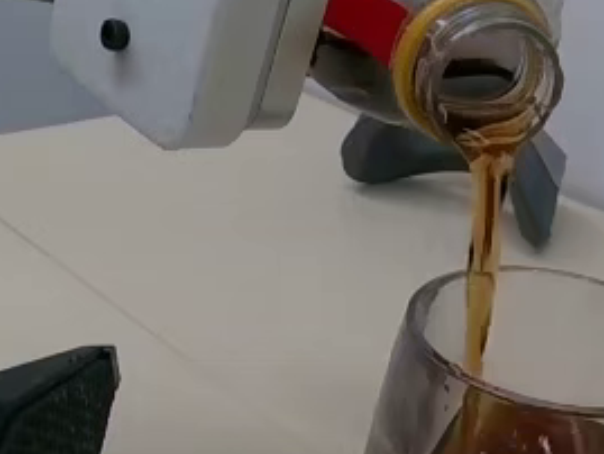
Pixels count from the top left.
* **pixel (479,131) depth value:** 7 inches
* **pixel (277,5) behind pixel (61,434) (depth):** 3 inches
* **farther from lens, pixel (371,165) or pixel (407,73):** pixel (371,165)
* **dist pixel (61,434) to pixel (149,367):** 15 inches
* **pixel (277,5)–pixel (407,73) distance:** 1 inch
